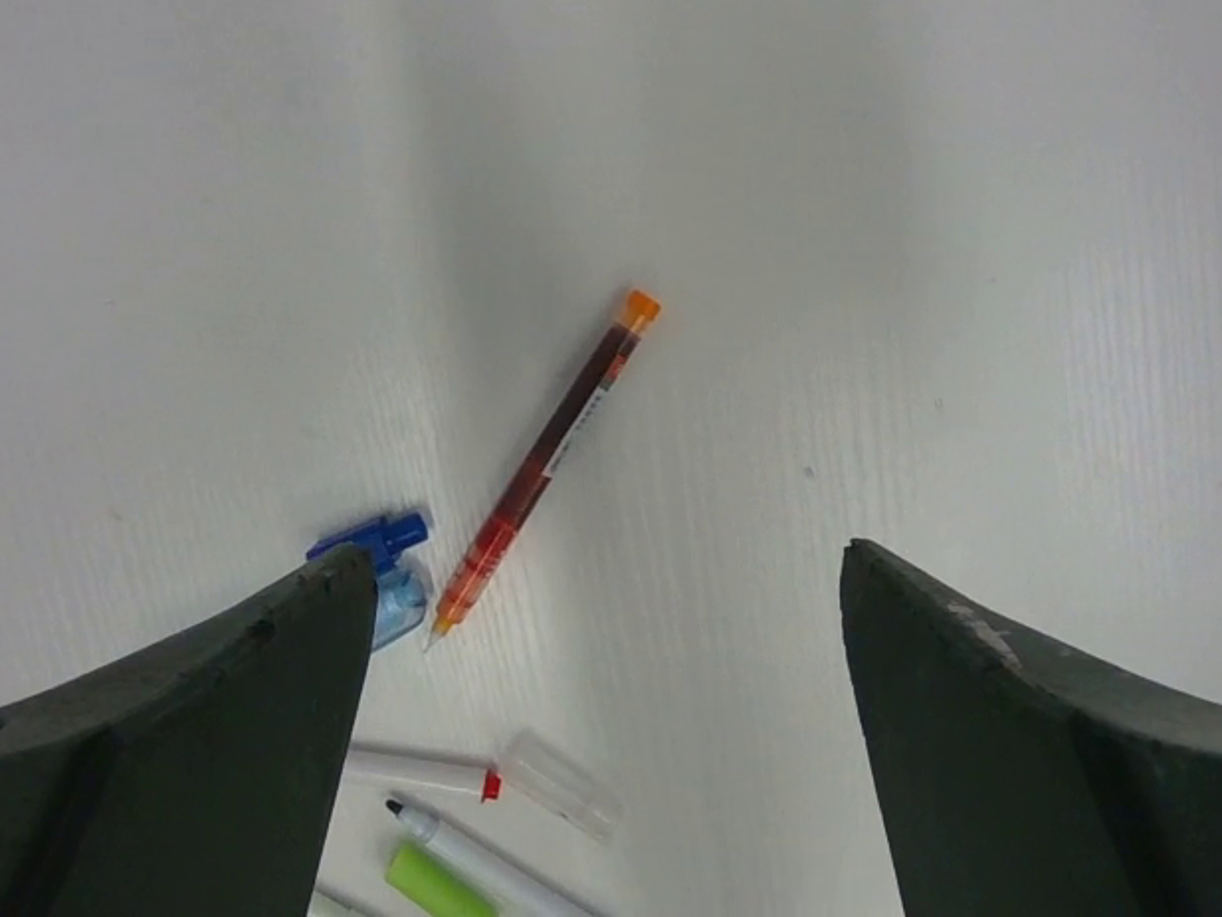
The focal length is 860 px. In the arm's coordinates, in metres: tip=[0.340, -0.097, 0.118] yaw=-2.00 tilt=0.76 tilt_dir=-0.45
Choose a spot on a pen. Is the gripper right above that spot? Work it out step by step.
Pen: at (640, 311)
Where the gripper would land: (600, 464)
Gap right in the image ≈ 0.011 m
Gap up in the image ≈ 0.043 m
Image right, in the arm's axes = (cos(yaw), sin(yaw)) = (cos(-2.00), sin(-2.00)) = (-0.416, -0.909)
Image up, in the arm's axes = (-sin(yaw), cos(yaw)) = (0.909, -0.416)
Move = gap right × image right + gap up × image up = 0.011 × (-0.416, -0.909) + 0.043 × (0.909, -0.416) = (0.035, -0.028) m
Goal = tip + move = (0.340, -0.097) + (0.035, -0.028) = (0.375, -0.125) m
Length of the move = √(0.035² + (-0.028)²) = 0.045 m
Lined up (within 0.02 m)? 0.045 ≥ 0.02, so no
